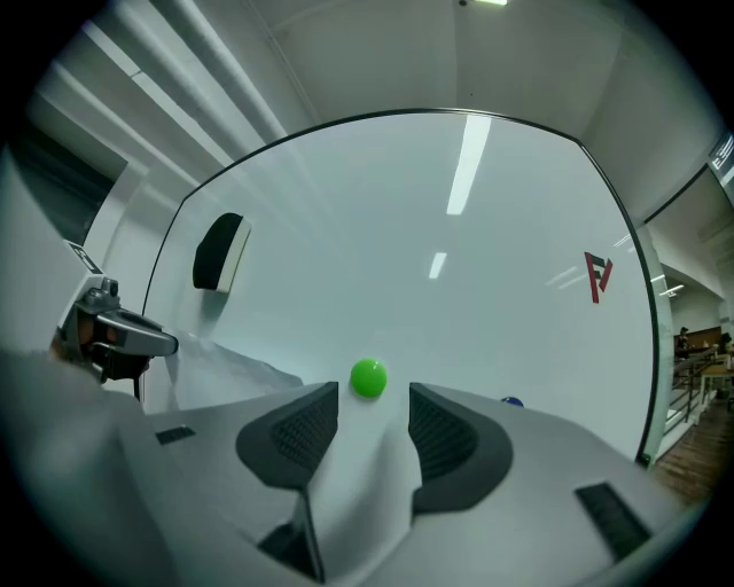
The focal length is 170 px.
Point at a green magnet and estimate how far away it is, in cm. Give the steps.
Pixel: (367, 377)
Edges: (350, 378), (387, 378)
Span in the image = 387 − 350 = 37 px
Real span ≈ 2.9 cm
Distance from the camera = focal length × real span / span in the image = 170 × 2.9 / 37 = 13.3 cm
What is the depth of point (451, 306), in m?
0.14
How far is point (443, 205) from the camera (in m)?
0.16
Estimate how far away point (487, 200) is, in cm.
15.1
